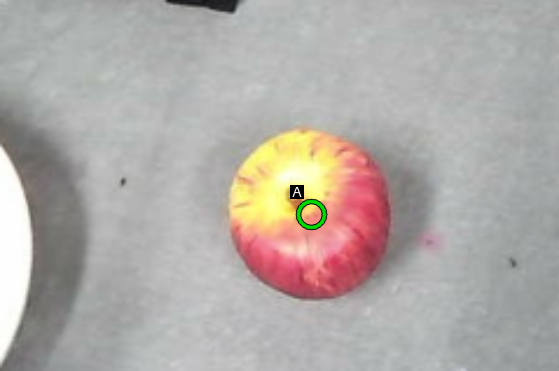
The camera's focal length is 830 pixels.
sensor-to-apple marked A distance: 35 centimeters
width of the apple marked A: 7 centimeters
